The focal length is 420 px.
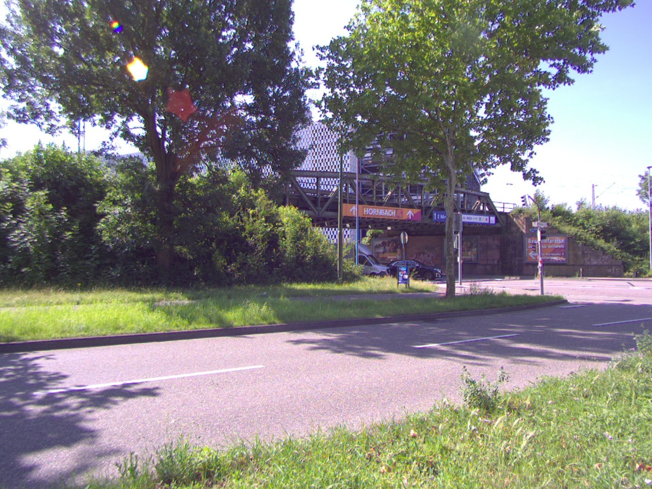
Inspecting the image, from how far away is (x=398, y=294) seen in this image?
16.6 meters

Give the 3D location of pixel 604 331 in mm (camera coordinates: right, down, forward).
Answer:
(5913, 1778, 9321)

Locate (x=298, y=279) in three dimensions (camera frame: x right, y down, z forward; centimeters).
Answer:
(-151, 184, 2291)

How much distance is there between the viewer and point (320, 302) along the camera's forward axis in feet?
43.5

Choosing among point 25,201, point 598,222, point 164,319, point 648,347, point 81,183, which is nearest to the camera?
point 648,347

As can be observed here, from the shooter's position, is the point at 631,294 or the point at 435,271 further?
the point at 435,271

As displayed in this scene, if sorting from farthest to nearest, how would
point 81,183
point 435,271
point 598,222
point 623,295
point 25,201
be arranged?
1. point 598,222
2. point 435,271
3. point 81,183
4. point 623,295
5. point 25,201

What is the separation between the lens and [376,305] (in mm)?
12511

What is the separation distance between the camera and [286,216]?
25.4m

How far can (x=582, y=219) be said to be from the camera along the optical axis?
4666 cm

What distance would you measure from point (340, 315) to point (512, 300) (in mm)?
7401

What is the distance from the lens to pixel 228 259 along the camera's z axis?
73.7 feet

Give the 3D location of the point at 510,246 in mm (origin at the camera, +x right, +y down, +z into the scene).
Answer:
(19635, 173, 46287)

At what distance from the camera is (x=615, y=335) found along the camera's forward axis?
878 cm

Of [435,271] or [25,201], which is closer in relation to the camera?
[25,201]

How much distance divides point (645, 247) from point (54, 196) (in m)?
49.5

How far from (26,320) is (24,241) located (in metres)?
12.1

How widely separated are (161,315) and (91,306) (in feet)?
9.00

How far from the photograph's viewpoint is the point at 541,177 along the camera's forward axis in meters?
17.5

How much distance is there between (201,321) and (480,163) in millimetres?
14454

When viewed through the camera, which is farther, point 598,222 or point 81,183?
point 598,222

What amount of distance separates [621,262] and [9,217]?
4926 cm

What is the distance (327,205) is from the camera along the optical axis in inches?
1453
